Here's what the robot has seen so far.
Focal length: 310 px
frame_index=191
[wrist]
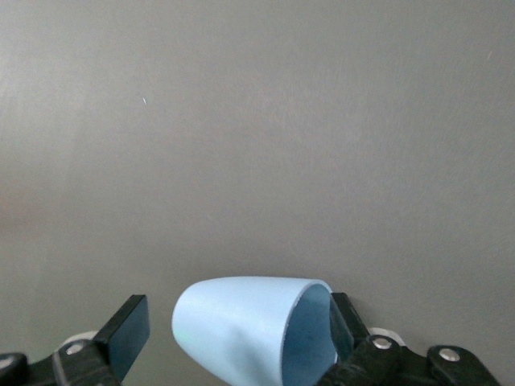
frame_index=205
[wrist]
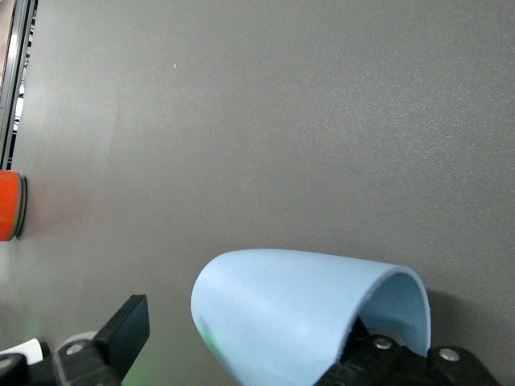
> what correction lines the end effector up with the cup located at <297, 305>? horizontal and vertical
right by 2.4 centimetres, up by 2.7 centimetres
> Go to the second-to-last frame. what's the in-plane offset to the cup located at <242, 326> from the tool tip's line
right by 0.0 centimetres, down by 1.4 centimetres
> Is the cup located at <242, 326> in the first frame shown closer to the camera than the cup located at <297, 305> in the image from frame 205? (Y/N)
N
